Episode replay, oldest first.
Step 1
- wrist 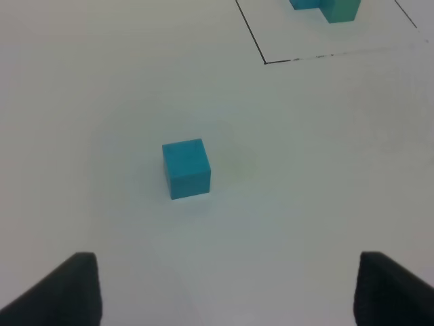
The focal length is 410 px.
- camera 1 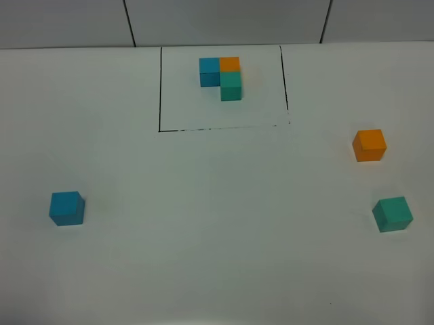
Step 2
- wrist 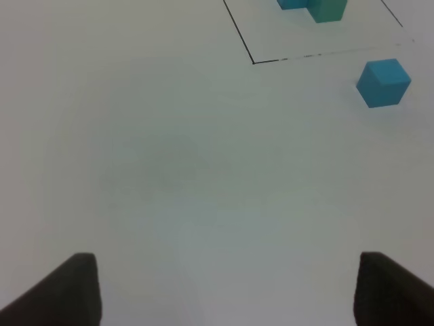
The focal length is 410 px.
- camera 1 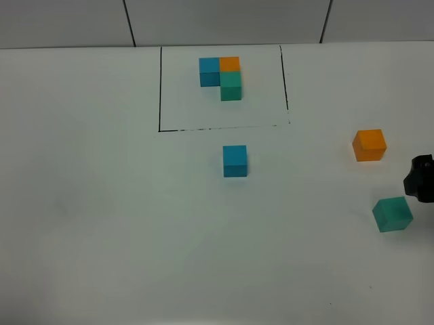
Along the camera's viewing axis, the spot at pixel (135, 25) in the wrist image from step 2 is 56 cm out.
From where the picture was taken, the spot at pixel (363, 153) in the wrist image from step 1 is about 44 cm away.
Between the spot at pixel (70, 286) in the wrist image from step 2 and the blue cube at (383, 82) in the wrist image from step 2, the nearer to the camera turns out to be the spot at pixel (70, 286) in the wrist image from step 2.
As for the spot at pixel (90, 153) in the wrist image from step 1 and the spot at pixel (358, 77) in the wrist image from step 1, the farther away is the spot at pixel (358, 77) in the wrist image from step 1.
